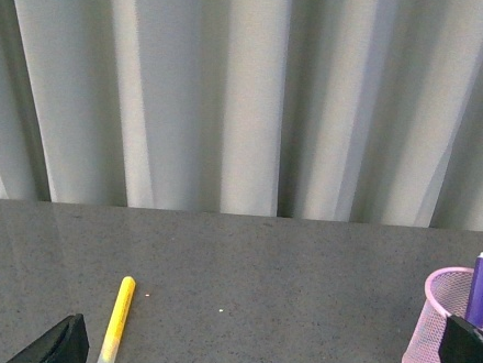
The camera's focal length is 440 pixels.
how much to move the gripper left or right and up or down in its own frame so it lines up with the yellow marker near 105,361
left by 11.5 cm, then down by 23.2 cm
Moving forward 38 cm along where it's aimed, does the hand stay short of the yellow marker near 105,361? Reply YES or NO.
NO
